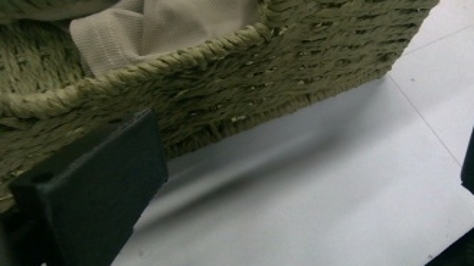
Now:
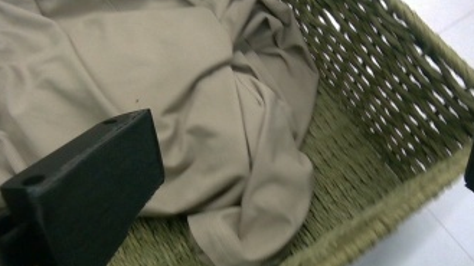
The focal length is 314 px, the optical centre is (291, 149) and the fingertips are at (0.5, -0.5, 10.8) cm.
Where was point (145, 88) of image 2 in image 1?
out of view
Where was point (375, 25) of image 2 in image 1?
out of view
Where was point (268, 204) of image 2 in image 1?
[181, 8]
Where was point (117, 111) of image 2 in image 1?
out of view
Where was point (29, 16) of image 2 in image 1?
out of view
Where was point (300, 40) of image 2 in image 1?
out of view
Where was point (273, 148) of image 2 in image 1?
out of view
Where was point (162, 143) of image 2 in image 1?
out of view
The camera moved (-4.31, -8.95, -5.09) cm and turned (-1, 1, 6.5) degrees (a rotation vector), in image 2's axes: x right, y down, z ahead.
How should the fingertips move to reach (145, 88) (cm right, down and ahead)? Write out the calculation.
In image 1: out of view, so can't triangulate
Depth: about 20.4 cm
Right of the camera = (x - centre x) * depth / focal length = (145 - 291) * 20.4 / 314 = -9.5 cm
Down from the camera = (y - centre y) * depth / focal length = (88 - 149) * 20.4 / 314 = -4.0 cm
Offset = (right, down, depth) - fingertips = (-9.5, -4.0, 20.4) - (0.5, -0.5, 10.8) = (-10.0, -3.5, 9.6) cm
Between the fingers? no
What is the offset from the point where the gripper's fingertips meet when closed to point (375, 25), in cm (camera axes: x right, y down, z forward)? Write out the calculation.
In image 1: out of view, so can't triangulate
Depth: about 18.2 cm
Right of the camera = (x - centre x) * depth / focal length = (375 - 291) * 18.2 / 314 = 4.9 cm
Down from the camera = (y - centre y) * depth / focal length = (25 - 149) * 18.2 / 314 = -7.2 cm
Offset = (right, down, depth) - fingertips = (4.9, -7.2, 18.2) - (0.5, -0.5, 10.8) = (4.4, -6.7, 7.4) cm
Between the fingers? no
